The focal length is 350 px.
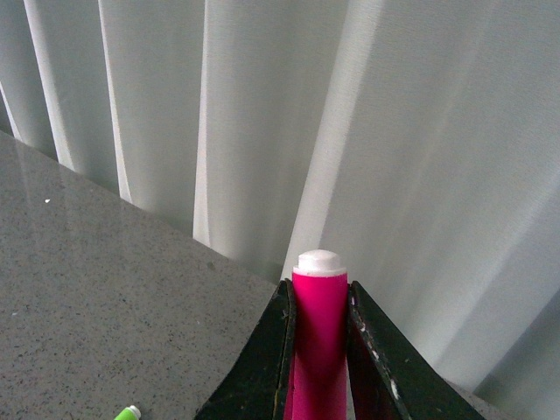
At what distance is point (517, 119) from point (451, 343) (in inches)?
8.28

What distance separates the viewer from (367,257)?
14.92 inches

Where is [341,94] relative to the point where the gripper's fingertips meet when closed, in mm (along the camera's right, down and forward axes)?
(39, -114, 166)

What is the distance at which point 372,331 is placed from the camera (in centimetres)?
7.5

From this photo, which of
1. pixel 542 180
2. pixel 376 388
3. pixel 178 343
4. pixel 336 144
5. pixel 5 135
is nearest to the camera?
pixel 376 388

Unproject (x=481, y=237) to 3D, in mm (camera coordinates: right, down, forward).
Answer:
(165, 19, 283)

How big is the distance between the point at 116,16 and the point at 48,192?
289 millimetres

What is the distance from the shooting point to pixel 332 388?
0.297 ft

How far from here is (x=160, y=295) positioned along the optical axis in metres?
0.381

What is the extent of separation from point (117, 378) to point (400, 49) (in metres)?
0.348

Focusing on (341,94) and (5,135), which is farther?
(5,135)

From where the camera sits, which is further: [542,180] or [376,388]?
[542,180]

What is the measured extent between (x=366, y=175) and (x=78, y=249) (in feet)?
1.151

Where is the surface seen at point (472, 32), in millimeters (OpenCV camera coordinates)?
(146, -138, 262)

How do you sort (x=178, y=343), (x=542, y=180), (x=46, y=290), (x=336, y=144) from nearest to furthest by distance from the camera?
(x=542, y=180) → (x=336, y=144) → (x=178, y=343) → (x=46, y=290)

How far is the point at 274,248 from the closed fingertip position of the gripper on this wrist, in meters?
0.349

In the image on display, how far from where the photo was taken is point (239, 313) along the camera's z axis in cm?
37.6

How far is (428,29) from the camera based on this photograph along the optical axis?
24.8cm

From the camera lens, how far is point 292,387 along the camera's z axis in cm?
8.8

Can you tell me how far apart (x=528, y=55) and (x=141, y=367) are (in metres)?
0.397

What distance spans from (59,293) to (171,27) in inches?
12.05

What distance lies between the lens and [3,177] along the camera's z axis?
0.536 metres

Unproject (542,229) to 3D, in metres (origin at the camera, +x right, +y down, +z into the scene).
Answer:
(0.190, 0.011, 0.251)

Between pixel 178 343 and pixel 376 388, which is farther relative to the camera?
pixel 178 343

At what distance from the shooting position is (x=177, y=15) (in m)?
0.362

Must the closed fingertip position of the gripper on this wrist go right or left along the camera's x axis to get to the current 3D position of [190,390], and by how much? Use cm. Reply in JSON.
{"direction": "left", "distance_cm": 8.5}

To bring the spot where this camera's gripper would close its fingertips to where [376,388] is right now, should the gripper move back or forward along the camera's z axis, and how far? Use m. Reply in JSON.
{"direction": "back", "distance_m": 0.037}
